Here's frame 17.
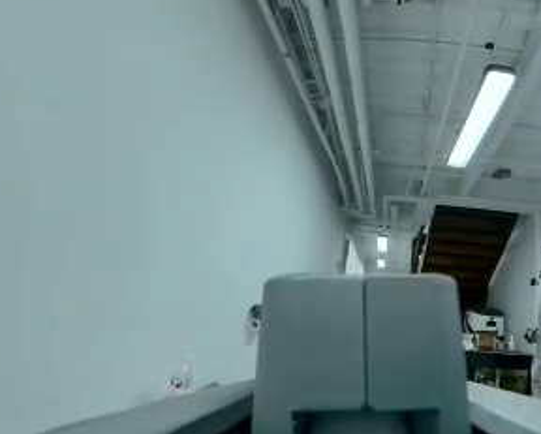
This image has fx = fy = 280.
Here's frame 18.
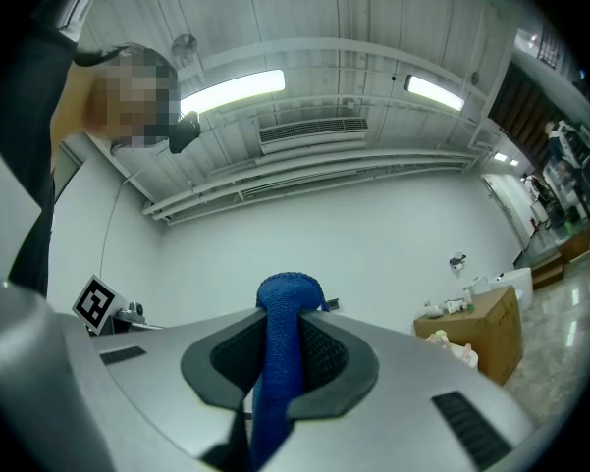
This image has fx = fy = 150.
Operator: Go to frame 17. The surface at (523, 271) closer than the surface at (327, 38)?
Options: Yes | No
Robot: No
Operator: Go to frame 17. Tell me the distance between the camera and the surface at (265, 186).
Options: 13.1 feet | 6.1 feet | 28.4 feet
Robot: 6.1 feet
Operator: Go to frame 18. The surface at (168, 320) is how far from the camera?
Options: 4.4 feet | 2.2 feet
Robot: 4.4 feet
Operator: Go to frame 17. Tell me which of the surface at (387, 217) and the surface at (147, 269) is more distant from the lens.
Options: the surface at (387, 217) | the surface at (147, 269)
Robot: the surface at (387, 217)
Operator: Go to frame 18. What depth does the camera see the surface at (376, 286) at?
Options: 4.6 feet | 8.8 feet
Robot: 4.6 feet
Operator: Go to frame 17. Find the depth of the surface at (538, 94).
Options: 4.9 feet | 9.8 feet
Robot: 4.9 feet
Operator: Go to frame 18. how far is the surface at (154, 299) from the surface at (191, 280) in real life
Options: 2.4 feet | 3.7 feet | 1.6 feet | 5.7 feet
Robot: 2.4 feet
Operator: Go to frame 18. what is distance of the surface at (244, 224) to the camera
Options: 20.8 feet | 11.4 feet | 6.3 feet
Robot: 6.3 feet
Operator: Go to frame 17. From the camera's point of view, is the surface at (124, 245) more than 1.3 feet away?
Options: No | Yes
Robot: Yes
